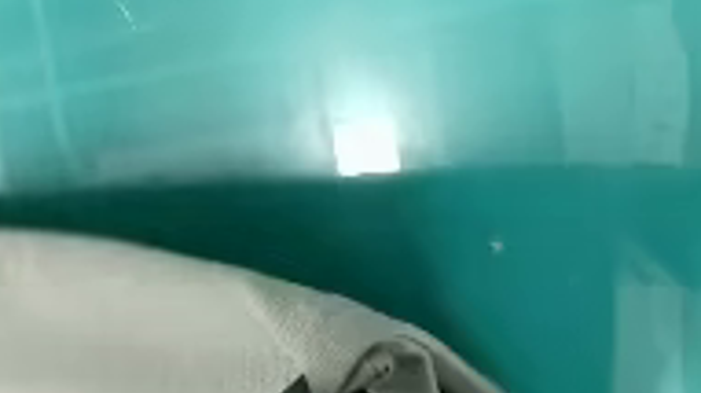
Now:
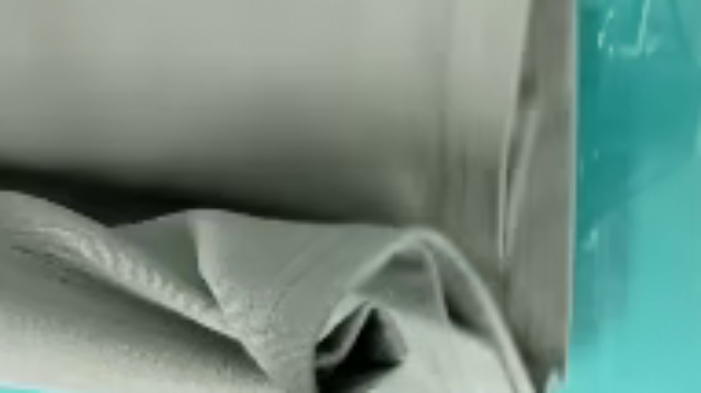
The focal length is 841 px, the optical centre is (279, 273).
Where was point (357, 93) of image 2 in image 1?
out of view
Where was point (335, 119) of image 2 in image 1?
out of view
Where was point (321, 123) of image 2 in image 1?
out of view
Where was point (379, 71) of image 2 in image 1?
out of view
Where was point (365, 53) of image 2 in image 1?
out of view
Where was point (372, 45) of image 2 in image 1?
out of view
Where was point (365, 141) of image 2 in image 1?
out of view
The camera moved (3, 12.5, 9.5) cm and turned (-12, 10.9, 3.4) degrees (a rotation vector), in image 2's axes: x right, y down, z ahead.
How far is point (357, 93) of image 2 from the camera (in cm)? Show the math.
In image 1: out of view, so can't triangulate
Depth ≈ 21.7 cm
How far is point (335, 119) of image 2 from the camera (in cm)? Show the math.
In image 1: out of view, so can't triangulate
Depth ≈ 22.0 cm
